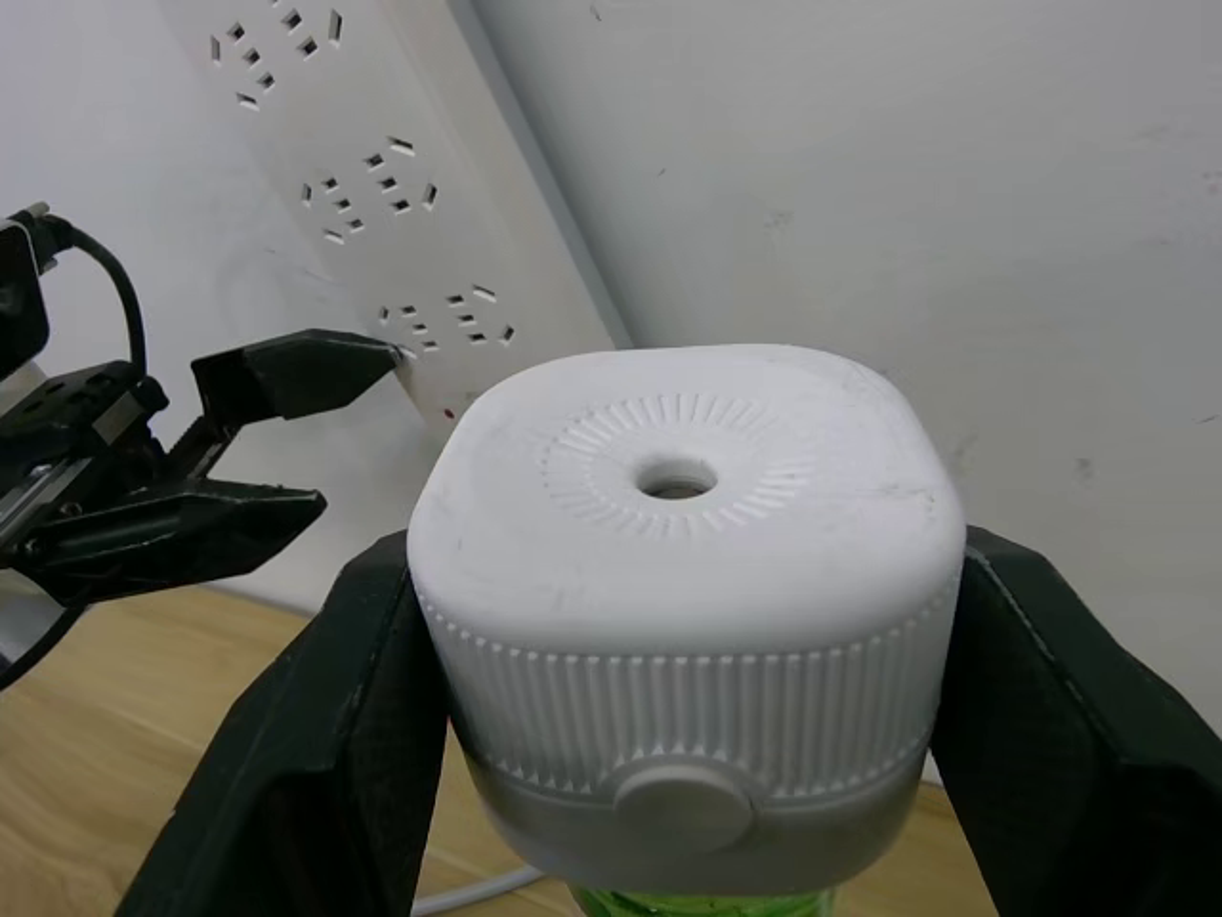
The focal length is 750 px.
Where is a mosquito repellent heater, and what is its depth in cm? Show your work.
Pixel: (684, 558)
Endpoints: (428, 620), (951, 620)
Apparent size = 951 - 428 = 523 px
True size ≈ 5.0 cm
Distance = focal length · true size / apparent size = 750 · 5.0 / 523 = 7.2 cm
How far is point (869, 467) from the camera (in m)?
0.077
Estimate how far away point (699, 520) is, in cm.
7.3
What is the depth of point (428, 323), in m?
0.265
